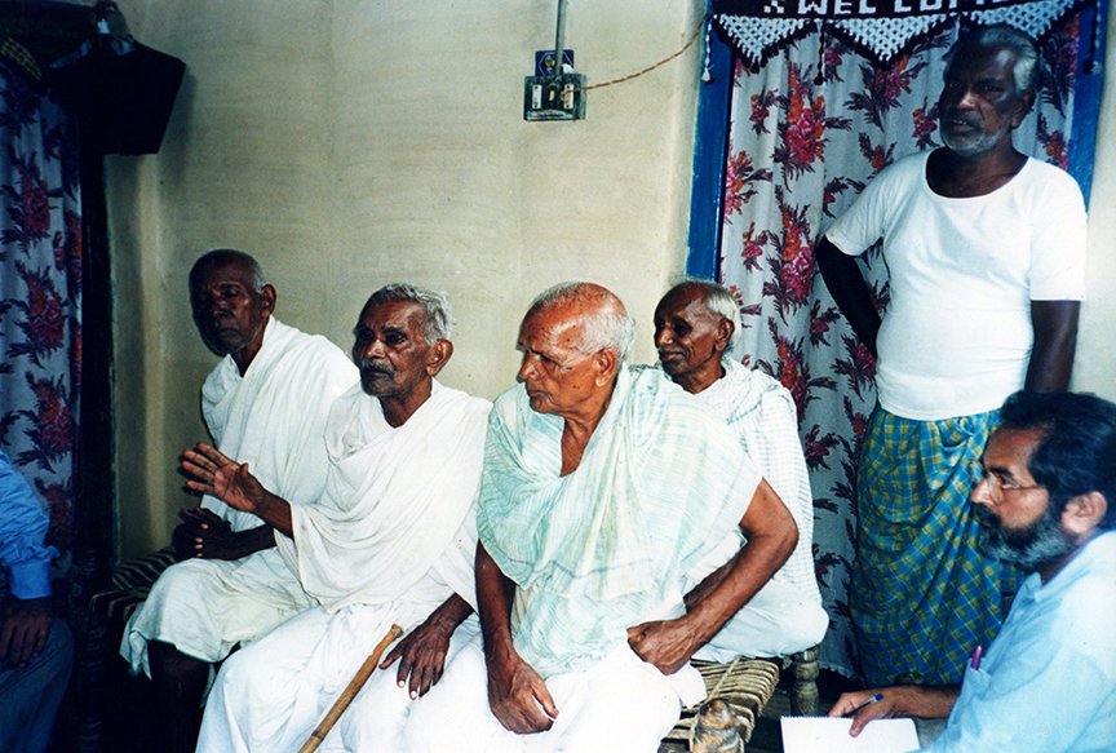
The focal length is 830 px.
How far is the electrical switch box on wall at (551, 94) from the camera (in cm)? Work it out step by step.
Edge pixels: (524, 96), (586, 96)
Actual size ≈ 26.0 cm
Size in the image = 586 − 524 = 62 px
Depth = focal length × actual size ÷ size in the image = 830 × 26.0 ÷ 62 = 348.1 cm
